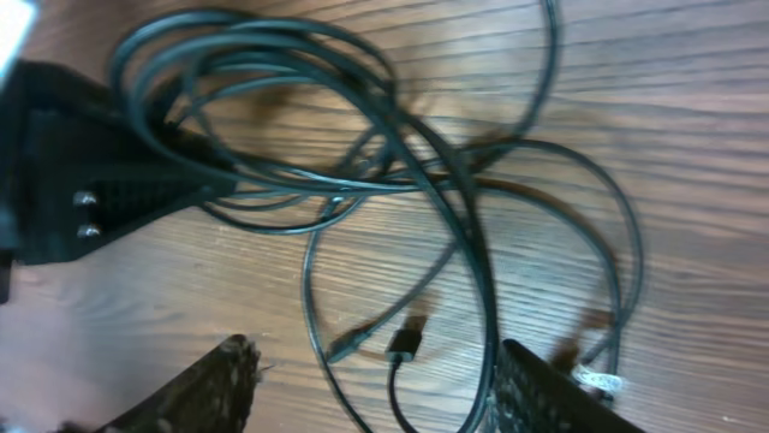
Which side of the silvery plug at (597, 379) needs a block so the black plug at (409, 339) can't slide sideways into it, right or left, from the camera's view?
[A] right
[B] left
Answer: B
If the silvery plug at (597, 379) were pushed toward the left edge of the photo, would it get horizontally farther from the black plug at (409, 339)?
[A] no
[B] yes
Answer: A
